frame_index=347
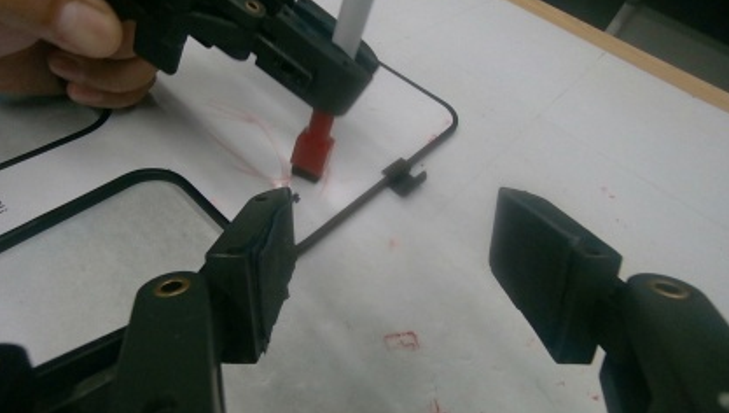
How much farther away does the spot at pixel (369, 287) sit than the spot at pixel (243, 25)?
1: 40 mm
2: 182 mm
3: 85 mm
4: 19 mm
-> 1
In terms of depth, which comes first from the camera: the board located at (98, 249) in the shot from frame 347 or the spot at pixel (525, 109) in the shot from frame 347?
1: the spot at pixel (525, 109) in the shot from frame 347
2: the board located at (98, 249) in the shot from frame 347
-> 2
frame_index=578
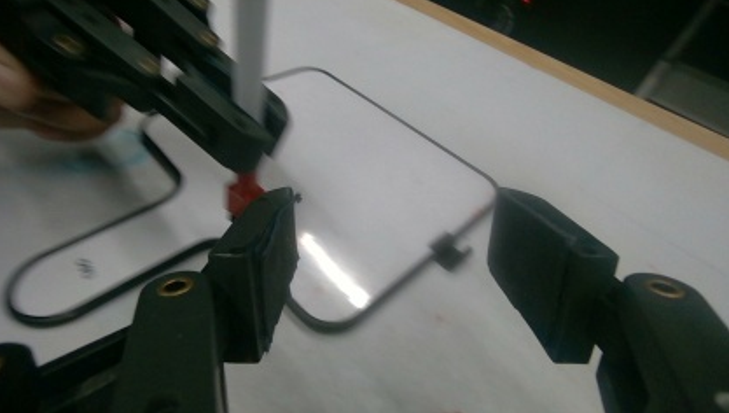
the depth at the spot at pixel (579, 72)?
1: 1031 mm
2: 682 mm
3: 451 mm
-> 3
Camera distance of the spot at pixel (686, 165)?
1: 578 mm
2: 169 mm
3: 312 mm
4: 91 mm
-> 3
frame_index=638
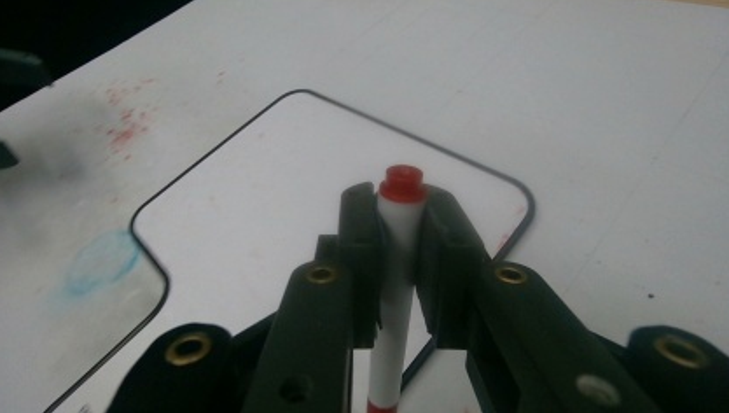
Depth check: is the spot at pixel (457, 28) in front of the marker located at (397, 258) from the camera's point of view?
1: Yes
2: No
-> 2
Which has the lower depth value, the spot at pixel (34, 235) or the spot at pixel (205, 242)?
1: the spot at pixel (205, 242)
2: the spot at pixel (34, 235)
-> 1
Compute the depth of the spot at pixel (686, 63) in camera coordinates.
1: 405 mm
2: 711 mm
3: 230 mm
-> 3
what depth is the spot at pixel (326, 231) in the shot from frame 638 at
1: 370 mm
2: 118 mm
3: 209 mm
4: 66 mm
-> 3
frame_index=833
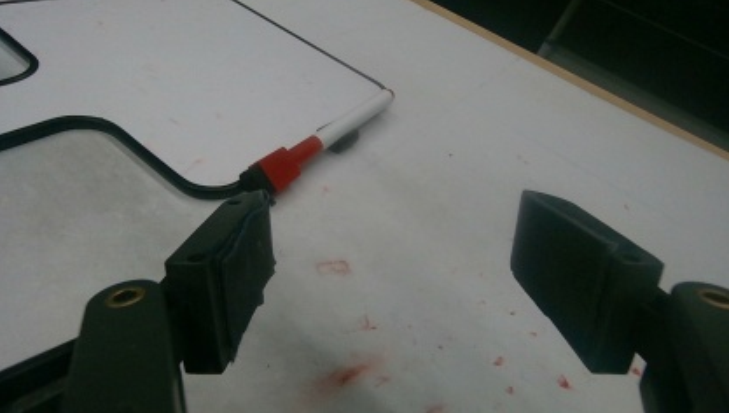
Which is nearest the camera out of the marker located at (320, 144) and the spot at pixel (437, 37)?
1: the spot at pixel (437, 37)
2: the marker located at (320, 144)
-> 2
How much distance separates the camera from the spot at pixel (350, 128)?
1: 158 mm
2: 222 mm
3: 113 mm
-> 2
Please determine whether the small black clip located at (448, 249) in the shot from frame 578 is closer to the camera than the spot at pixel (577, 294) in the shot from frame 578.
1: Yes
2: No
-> 2
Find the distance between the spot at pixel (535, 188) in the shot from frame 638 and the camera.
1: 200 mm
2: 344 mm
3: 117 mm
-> 1
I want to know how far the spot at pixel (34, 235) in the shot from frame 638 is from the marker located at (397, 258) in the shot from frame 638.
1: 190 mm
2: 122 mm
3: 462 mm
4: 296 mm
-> 4
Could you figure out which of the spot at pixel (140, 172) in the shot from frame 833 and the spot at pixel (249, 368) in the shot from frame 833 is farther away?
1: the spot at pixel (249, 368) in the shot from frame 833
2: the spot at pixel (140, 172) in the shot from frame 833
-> 2
